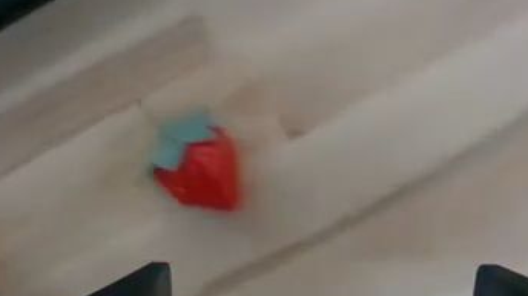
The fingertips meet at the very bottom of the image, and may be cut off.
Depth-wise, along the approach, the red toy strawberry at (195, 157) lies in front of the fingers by 7.3cm.
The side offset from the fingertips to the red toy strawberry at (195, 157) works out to 4.0cm left.
